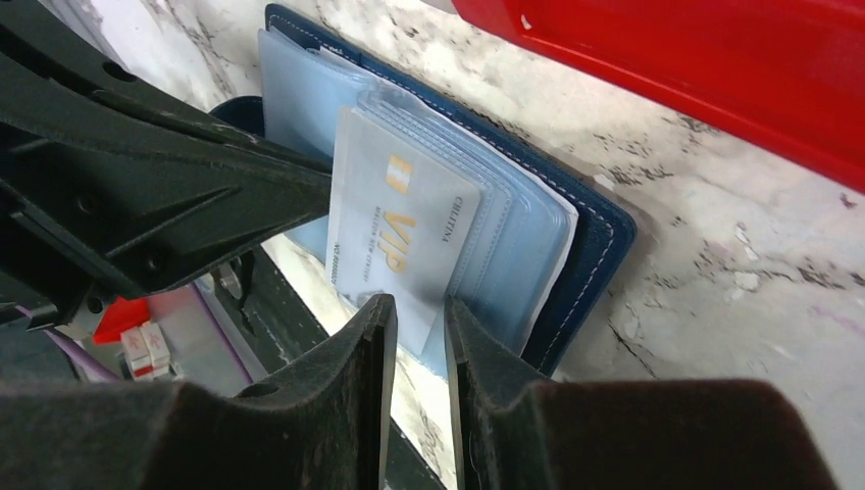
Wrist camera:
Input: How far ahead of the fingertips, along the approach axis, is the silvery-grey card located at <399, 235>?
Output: about 0.016 metres
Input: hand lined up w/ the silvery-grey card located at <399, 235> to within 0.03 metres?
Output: yes
